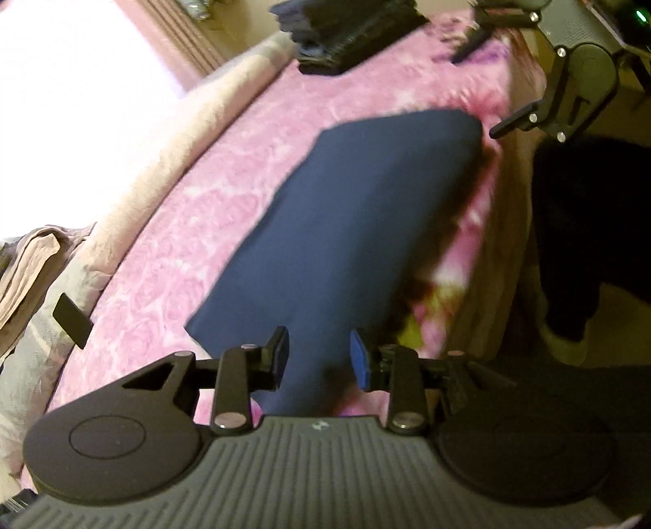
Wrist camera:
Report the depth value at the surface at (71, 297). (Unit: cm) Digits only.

55.2

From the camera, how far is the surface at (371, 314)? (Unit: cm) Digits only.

20.5

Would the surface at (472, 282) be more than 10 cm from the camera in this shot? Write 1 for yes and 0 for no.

1

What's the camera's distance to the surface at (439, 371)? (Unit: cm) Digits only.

8.5

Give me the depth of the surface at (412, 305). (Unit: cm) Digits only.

22.0

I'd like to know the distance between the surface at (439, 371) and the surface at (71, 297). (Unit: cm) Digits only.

81.5

